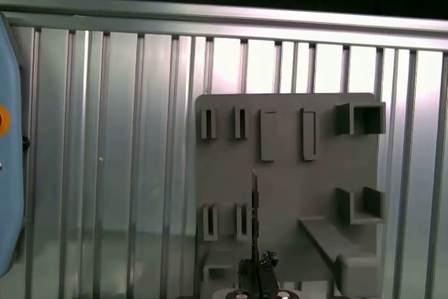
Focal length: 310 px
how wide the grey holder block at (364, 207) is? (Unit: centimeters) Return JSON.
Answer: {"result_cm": 4.9}
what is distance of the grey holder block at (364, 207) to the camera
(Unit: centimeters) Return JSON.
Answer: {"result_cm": 35.5}
